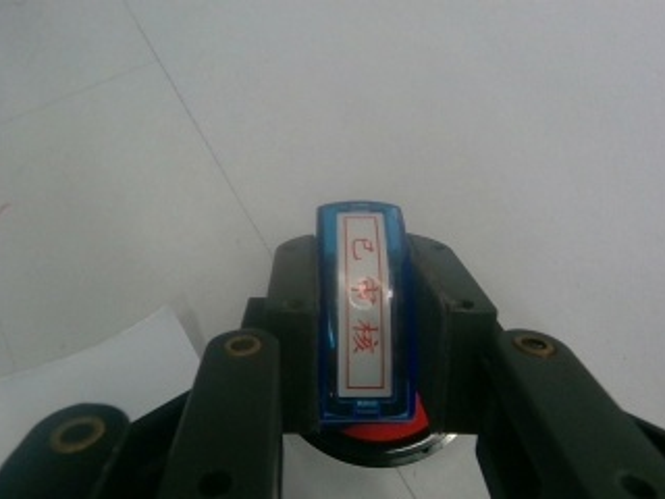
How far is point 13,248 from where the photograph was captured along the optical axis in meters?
0.16

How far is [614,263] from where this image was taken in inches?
6.71

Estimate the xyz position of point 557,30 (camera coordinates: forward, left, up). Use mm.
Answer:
(213, -105, 103)

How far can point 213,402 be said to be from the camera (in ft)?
0.19

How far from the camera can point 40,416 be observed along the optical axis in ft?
0.45

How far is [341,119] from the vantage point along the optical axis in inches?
7.36

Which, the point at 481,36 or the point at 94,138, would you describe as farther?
the point at 481,36

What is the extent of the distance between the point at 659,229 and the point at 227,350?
0.592 feet

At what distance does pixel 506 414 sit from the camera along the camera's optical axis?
6.8 cm

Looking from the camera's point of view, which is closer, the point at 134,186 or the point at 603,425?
the point at 603,425

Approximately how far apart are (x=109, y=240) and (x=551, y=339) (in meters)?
0.15

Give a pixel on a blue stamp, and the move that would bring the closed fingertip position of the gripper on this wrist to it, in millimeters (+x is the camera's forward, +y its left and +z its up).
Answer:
(368,312), offset (-26, -1, -6)

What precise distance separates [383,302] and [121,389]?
0.331 ft

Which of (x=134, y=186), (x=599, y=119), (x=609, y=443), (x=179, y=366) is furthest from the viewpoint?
(x=599, y=119)

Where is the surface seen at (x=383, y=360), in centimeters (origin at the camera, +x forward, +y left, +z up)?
(8.5, -0.9, -2.1)

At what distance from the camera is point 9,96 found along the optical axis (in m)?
0.18

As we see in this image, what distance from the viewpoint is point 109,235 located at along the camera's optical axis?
0.534 ft

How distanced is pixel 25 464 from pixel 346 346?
5.1cm
